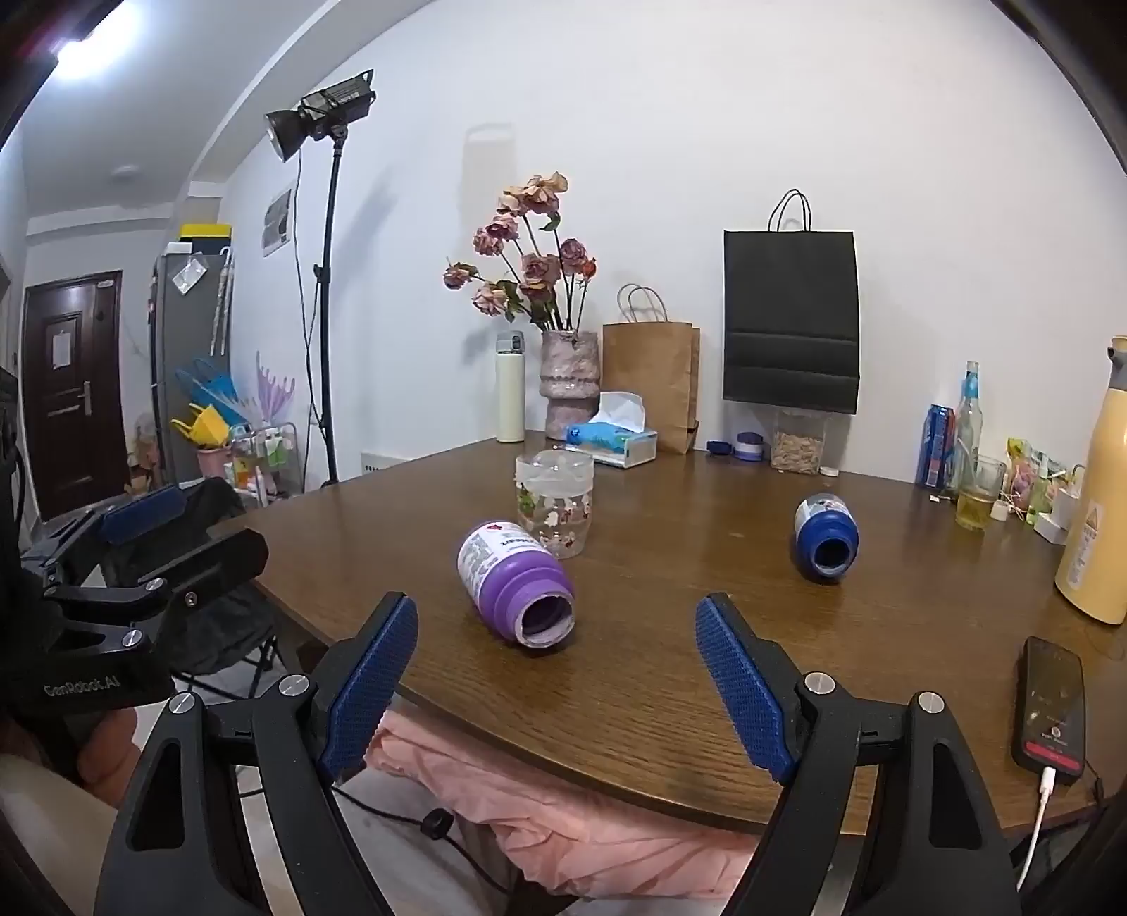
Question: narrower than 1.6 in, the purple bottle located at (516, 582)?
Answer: No.

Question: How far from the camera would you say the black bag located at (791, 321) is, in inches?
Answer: 24.8

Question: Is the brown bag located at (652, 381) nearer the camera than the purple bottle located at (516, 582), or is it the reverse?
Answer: purple bottle

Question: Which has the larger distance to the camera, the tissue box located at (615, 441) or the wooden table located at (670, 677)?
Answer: tissue box

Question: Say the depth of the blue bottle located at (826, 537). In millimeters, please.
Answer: 320

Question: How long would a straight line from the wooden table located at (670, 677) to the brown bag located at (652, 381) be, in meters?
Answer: 0.703

